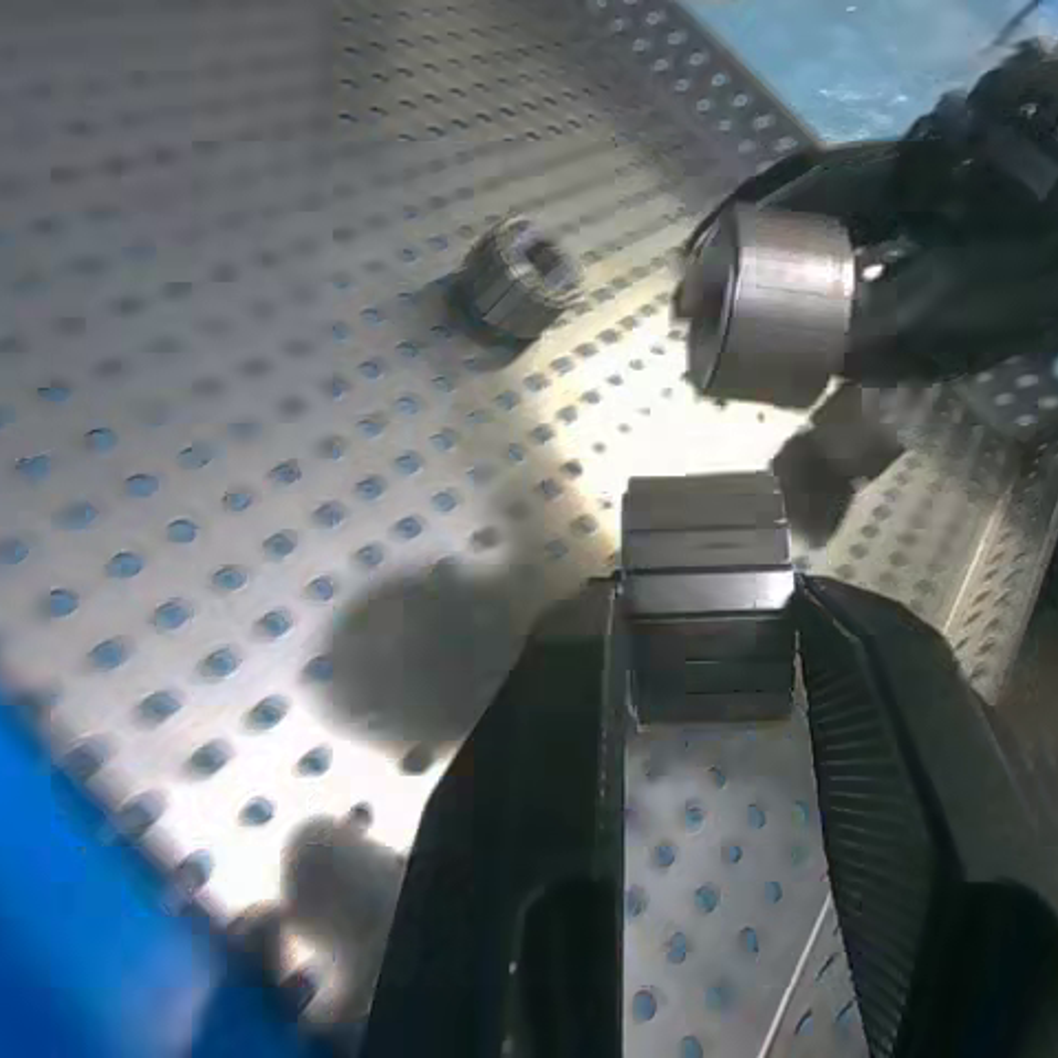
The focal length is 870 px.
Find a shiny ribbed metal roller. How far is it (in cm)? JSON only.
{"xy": [770, 274], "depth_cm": 16.2}
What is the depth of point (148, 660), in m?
0.191
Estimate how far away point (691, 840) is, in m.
0.231
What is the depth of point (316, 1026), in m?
0.170
